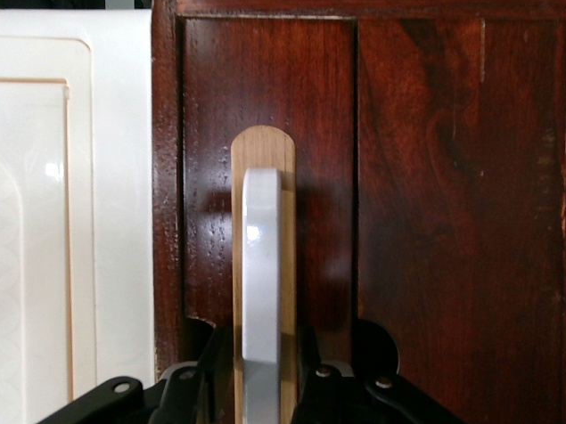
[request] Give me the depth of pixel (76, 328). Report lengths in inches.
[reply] 6.6 in
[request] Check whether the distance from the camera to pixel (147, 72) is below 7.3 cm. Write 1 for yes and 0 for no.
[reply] 0
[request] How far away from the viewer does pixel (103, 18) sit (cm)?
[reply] 16.3 cm
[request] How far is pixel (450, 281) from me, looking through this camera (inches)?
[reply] 6.3 in
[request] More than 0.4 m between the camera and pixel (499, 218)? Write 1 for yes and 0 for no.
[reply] 0
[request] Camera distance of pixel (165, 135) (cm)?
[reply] 16.1 cm
